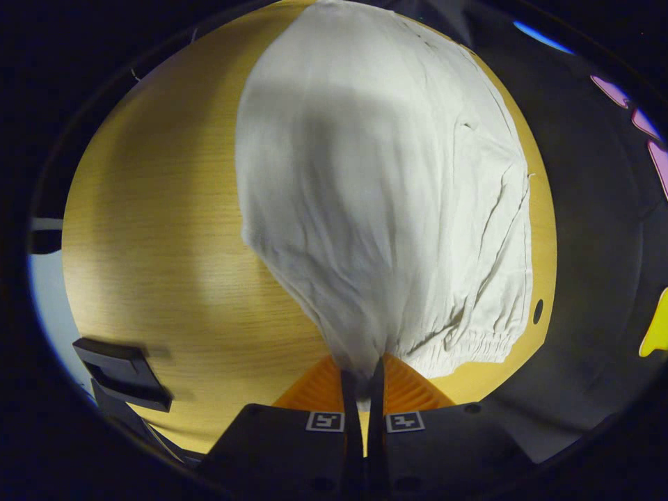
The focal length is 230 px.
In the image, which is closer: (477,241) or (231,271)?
(231,271)

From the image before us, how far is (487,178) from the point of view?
18.5 centimetres

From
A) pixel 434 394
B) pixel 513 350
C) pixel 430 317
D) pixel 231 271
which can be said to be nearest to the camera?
pixel 434 394

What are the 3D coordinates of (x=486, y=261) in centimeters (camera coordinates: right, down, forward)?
(14.7, 1.1, 18.0)

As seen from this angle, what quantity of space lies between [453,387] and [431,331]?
12.1 centimetres

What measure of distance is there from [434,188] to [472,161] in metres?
0.083

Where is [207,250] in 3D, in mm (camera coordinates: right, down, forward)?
(-68, 0, 105)

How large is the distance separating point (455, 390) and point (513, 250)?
8.09 inches

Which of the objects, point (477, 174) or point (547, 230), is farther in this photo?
point (547, 230)

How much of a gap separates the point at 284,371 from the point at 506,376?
1.287 ft

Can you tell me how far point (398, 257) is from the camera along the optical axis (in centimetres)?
13.9

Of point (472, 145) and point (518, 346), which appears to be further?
point (518, 346)

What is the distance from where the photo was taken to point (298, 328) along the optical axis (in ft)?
0.413

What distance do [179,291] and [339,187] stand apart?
0.114 metres

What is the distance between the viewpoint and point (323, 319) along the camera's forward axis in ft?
0.411

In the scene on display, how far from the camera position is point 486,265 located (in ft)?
0.592

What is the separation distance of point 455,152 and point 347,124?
0.110 meters

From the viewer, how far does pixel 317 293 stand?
4.89 inches

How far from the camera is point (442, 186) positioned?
0.513ft

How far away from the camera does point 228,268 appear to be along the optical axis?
0.109m

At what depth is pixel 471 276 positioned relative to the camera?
0.170 m

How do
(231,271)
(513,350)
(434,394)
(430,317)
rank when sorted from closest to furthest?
(434,394) → (231,271) → (430,317) → (513,350)

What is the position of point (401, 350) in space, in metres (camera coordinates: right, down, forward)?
(0.049, 0.086, 0.147)
